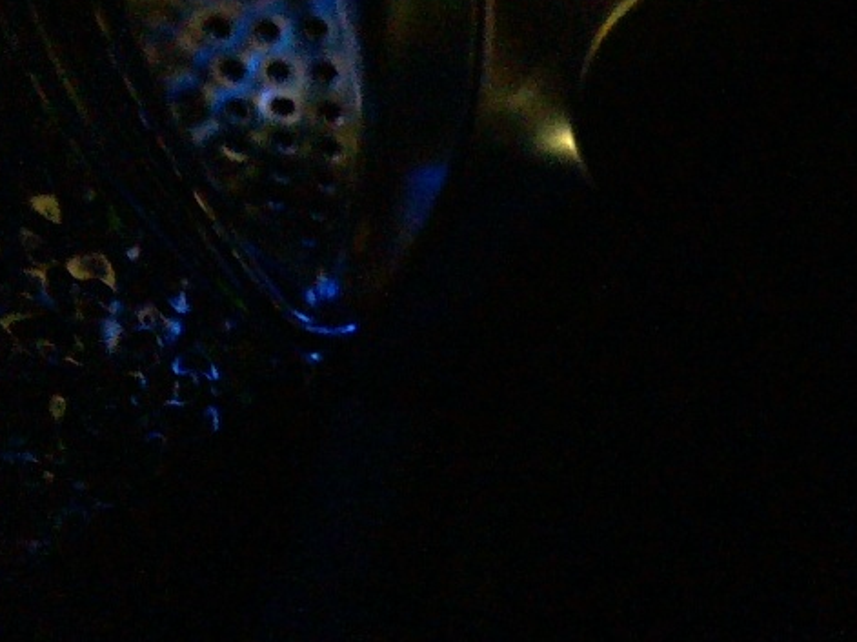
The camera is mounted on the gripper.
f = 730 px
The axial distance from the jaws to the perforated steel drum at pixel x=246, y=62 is 8.0 inches.
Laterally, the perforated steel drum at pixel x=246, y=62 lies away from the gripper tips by 4.6 inches to the left.
